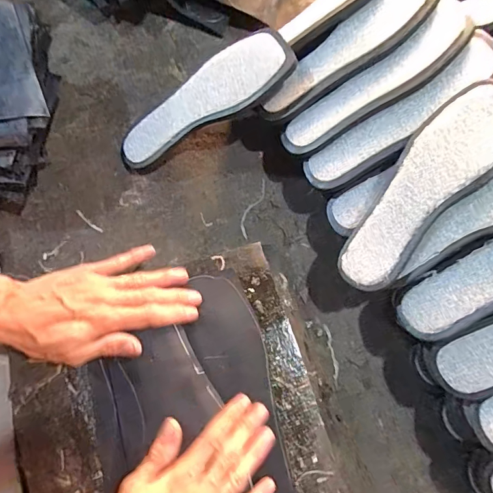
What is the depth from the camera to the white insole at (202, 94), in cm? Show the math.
Edge pixels: (121, 150), (294, 53)
Actual size across the view ~ 25.5 cm
Apparent size = sqrt((294 - 121)**2 + (150 - 53)**2) = 198 px
Focal length ~ 390 px
Depth = focal length * actual size / apparent size = 390 * 25.5 / 198 = 50.2 cm
